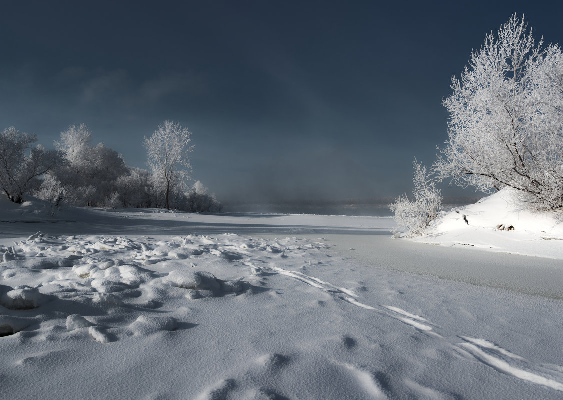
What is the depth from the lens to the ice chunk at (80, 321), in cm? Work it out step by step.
Edges: (66, 328), (93, 323)
Physical size across the view: about 13.0 cm
Apparent size = sqrt((93 - 66)^2 + (328 - 323)^2) = 27 px
Focal length: about 300 px
Distance from the camera = focal length * physical size / apparent size = 300 * 13.0 / 27 = 144.4 cm
